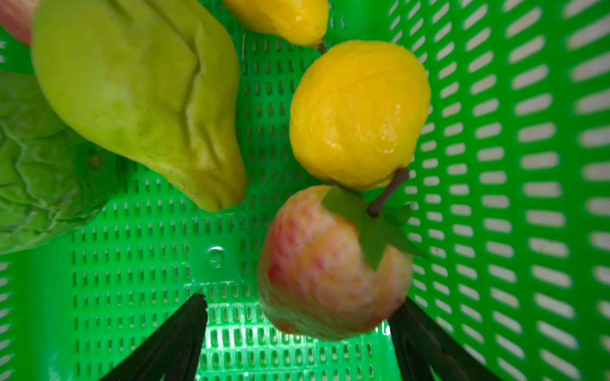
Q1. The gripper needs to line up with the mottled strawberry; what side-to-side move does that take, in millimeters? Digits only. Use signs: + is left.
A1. -12

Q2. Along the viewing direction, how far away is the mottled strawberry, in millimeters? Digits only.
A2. 70

